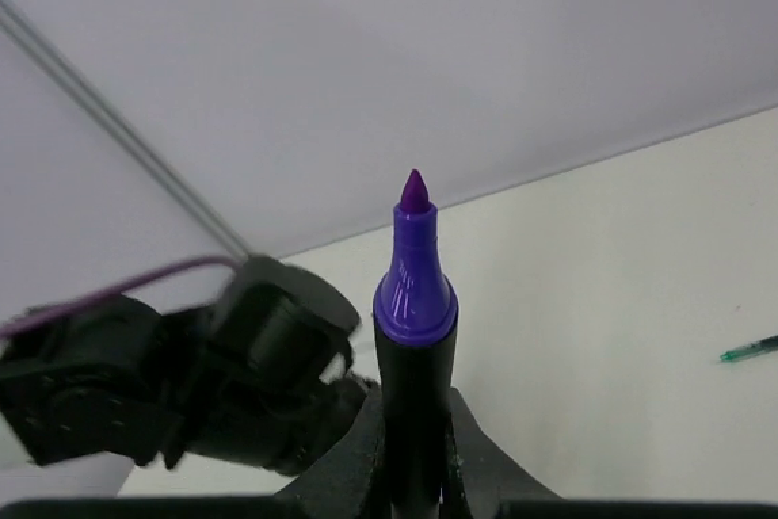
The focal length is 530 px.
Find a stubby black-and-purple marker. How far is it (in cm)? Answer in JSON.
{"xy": [416, 301], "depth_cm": 9.7}
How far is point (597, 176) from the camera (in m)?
0.66
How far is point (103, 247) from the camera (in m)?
0.86
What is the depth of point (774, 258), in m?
0.45
